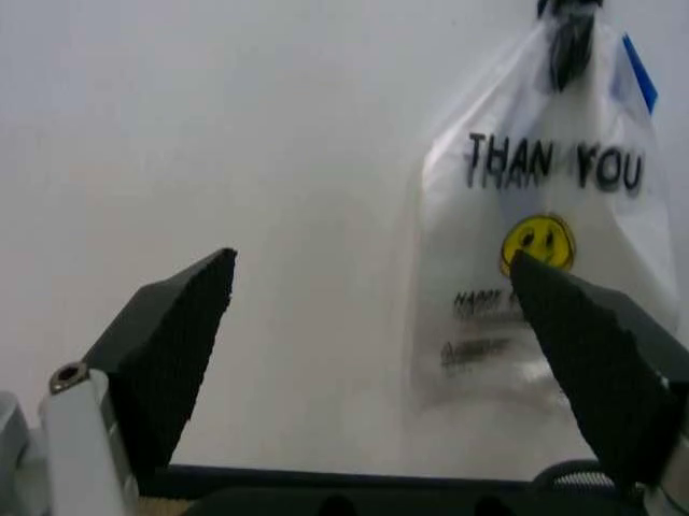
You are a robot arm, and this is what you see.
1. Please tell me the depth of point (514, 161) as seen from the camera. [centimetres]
40.2 centimetres.
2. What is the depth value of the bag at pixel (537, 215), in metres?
0.435 metres.
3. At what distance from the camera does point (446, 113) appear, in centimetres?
42.0 centimetres.
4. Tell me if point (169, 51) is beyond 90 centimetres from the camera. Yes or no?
No.
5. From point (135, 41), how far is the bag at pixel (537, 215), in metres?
0.505 metres.
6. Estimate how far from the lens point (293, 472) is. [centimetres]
56.2 centimetres.
